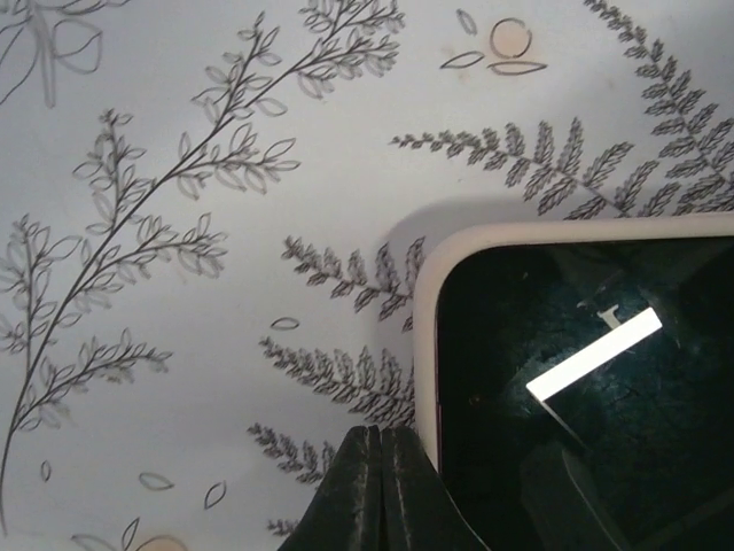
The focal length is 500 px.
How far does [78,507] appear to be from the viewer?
0.102 meters

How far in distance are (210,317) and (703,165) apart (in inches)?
3.90

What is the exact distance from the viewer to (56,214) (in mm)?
93

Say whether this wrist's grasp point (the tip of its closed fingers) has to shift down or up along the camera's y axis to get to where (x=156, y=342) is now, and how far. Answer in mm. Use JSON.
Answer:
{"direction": "up", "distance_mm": 21}

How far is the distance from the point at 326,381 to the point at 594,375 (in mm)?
53

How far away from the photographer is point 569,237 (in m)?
0.091

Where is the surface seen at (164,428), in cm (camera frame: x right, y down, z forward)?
(-4.1, 3.1, 9.9)

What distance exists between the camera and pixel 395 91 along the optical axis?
0.298 ft

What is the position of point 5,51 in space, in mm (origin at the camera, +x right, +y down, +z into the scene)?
(-65, -40, 89)

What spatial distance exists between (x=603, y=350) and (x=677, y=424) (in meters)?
0.022

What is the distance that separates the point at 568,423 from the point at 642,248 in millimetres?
37

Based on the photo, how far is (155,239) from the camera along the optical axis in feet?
0.309

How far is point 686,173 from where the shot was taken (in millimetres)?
94

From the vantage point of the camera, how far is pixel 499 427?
98mm

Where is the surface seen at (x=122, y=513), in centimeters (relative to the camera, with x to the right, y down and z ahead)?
(-5.0, 4.9, 10.2)

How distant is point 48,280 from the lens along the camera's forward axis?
0.311 feet

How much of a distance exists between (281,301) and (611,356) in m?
0.065

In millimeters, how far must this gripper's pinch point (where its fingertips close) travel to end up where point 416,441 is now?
16

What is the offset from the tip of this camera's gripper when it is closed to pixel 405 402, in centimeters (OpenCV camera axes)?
(0.5, -0.9, 0.4)

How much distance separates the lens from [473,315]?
0.309 feet

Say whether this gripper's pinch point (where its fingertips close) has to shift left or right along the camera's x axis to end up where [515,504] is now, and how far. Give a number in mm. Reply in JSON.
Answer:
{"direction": "right", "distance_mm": 27}
